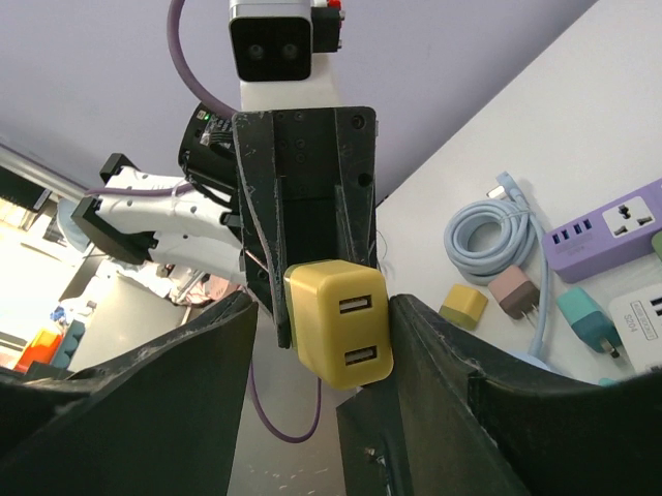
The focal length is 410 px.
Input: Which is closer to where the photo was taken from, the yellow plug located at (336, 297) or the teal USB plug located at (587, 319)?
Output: The yellow plug.
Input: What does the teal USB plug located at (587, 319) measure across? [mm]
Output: 28 millimeters.
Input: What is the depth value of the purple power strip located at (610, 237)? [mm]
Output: 368 millimeters.
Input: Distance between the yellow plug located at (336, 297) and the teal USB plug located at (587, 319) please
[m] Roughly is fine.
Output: 0.30 meters.
